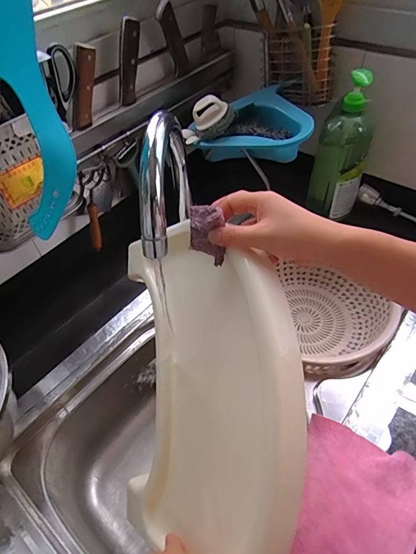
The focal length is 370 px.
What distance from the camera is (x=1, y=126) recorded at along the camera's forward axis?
470 mm

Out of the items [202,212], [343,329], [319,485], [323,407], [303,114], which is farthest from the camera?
[343,329]

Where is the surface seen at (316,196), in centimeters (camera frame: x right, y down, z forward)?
(23.9, -17.8, 81.1)

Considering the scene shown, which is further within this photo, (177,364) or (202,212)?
(177,364)

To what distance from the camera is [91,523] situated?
1.899ft

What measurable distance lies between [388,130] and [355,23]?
219mm

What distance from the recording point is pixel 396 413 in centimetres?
52.5

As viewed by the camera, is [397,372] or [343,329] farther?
[343,329]

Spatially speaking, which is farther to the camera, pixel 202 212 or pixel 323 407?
pixel 323 407

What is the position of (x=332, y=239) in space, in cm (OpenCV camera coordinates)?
(11.3, -3.4, 33.4)

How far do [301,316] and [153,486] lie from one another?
0.422 meters

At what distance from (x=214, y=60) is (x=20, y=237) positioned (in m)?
0.539

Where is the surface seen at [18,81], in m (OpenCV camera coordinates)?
(-0.176, -0.182, 0.341)

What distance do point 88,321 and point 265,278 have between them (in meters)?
0.423

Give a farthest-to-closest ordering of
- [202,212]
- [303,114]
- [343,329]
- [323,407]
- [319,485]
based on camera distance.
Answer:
[343,329] > [303,114] > [323,407] > [319,485] > [202,212]

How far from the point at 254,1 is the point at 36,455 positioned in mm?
841

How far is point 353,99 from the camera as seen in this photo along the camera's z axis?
63.8 centimetres

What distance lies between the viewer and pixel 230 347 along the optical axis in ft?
1.276

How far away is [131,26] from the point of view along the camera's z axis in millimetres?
591

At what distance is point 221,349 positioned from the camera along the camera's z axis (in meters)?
0.401

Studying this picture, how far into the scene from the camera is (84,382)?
0.600 m

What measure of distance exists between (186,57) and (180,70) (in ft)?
0.082

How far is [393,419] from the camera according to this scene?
0.521m
